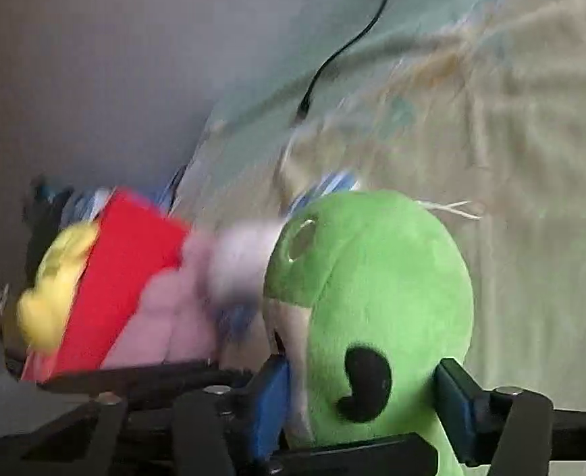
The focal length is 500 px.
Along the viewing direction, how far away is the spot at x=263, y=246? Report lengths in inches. 11
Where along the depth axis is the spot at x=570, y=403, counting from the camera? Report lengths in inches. 6
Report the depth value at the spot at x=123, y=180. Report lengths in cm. 114
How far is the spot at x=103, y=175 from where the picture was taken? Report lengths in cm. 114
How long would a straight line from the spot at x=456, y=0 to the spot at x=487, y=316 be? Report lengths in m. 0.27
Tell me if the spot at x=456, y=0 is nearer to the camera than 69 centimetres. Yes
